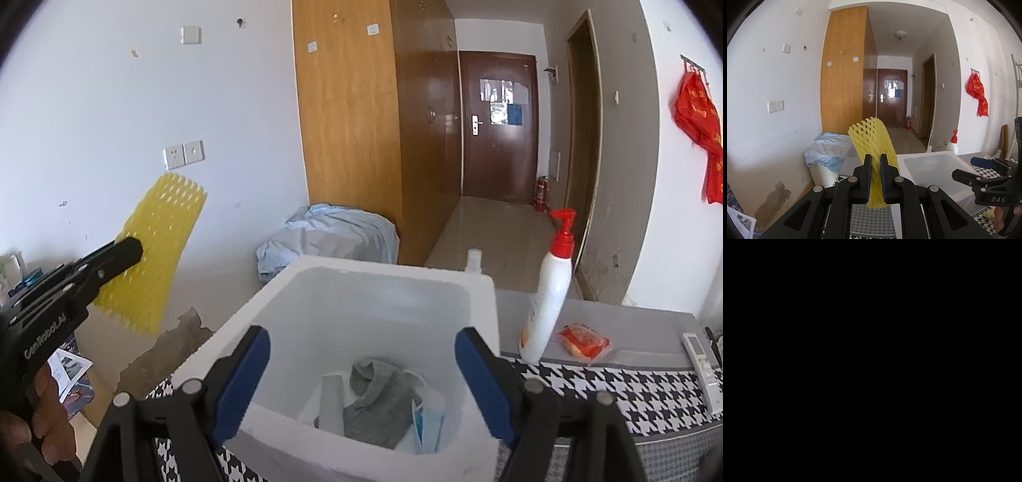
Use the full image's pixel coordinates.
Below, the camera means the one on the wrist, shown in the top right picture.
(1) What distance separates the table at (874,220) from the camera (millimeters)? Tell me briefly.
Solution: Around 226mm.
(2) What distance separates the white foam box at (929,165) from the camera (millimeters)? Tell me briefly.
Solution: Around 269mm.
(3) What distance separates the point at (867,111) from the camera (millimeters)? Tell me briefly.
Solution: Around 1784mm.
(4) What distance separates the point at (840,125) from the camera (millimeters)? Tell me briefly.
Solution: Around 1447mm.
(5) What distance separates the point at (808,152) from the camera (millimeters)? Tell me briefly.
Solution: Around 1034mm.
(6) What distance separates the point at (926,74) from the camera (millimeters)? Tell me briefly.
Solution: Around 2387mm.
